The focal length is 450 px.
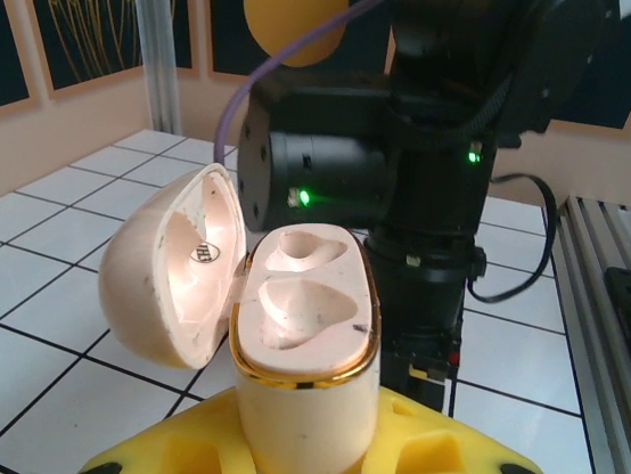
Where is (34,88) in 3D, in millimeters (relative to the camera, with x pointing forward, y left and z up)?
(606, 388, 205)

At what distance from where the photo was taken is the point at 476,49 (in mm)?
176

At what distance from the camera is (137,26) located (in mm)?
775

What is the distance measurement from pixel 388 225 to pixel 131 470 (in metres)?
0.185

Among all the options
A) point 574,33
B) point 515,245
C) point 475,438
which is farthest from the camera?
point 515,245

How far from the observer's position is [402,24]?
8.54 inches

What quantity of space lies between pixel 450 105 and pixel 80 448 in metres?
0.318

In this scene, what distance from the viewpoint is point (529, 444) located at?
13.15 inches

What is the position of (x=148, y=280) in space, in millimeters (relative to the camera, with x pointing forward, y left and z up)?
(64, 24, -6)

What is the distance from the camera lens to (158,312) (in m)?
0.063

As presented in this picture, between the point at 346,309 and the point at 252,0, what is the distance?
786 millimetres

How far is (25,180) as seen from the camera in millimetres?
620

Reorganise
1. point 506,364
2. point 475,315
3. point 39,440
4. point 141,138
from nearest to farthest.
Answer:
point 39,440 → point 506,364 → point 475,315 → point 141,138

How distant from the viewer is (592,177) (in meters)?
0.701

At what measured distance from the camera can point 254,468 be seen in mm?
64

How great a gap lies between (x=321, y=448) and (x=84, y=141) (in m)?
0.768

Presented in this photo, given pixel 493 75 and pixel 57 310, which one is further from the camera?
pixel 57 310

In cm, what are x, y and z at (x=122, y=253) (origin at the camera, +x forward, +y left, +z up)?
(6.7, 2.9, -0.3)

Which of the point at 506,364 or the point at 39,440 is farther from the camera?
the point at 506,364

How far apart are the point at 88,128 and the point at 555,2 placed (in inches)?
28.26

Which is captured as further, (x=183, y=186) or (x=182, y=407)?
(x=182, y=407)

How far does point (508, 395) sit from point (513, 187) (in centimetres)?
45.6

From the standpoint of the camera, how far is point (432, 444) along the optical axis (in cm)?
7.2
